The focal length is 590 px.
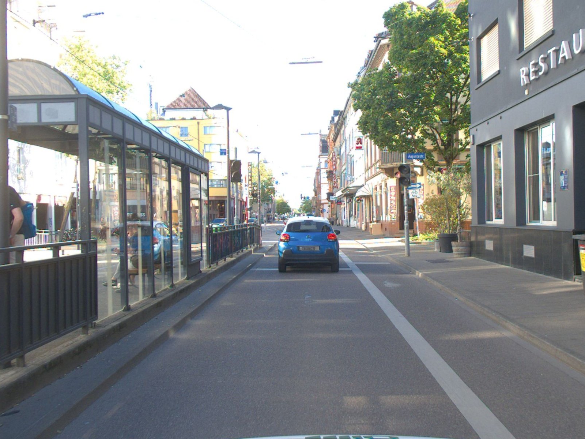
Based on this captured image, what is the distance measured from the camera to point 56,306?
5573 millimetres

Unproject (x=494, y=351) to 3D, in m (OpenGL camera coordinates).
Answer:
(2.30, -1.44, -6.64)

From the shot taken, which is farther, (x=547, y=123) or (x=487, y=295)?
(x=547, y=123)

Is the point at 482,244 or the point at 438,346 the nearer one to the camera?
the point at 438,346

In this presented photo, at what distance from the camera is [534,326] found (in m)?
7.55

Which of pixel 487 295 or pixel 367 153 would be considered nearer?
pixel 487 295

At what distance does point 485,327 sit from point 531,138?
26.9 feet

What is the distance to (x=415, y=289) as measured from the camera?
12.0 metres

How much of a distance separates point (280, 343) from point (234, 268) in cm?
934

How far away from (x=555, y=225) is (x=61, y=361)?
1077cm

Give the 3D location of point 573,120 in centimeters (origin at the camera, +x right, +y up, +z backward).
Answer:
(564, 190, -1161)

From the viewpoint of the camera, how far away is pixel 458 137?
30.1 meters

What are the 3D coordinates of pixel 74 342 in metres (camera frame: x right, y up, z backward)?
(-2.17, -1.17, -6.02)

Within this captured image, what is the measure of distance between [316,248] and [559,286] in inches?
255

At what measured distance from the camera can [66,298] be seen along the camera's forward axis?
5851 millimetres

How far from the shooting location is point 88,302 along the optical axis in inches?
251

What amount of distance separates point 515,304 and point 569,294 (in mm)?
1238

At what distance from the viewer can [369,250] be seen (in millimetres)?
25774

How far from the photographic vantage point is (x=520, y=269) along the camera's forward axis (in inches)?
550

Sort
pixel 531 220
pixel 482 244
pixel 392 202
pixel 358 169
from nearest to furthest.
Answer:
pixel 531 220 → pixel 482 244 → pixel 392 202 → pixel 358 169

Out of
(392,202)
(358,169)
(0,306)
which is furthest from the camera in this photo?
(358,169)

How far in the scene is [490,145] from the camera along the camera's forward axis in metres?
18.0

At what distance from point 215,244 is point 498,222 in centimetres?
784
